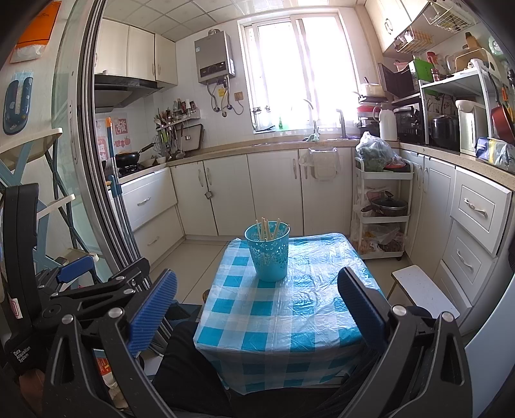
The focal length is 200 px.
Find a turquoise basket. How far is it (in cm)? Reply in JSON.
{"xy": [269, 254], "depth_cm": 53.7}
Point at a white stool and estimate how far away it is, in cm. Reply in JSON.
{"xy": [415, 283], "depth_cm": 59.5}
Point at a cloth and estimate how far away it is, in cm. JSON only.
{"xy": [288, 332], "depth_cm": 39.5}
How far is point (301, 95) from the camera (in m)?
1.590
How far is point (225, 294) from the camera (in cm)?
55.4
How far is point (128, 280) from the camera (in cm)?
12.0
